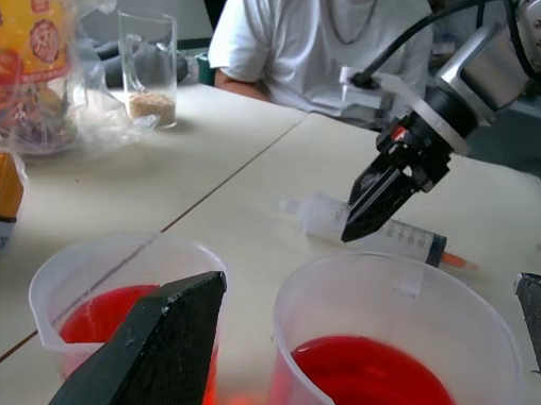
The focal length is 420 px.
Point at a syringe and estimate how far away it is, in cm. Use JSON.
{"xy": [322, 214], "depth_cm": 36.0}
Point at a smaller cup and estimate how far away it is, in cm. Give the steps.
Pixel: (146, 33)
Edge pixels: (123, 68), (176, 68)
Size in pixels = 176 − 123 = 53 px
Actual size ≈ 5.9 cm
Distance from the camera = focal length × actual size ÷ size in pixels = 420 × 5.9 ÷ 53 = 46.8 cm
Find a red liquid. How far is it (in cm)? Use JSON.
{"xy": [94, 322], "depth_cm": 18.9}
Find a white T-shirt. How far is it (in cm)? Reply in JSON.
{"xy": [279, 44], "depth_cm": 88.7}
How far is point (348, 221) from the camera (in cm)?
34.0
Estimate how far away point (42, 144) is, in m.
0.384
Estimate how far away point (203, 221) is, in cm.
37.1
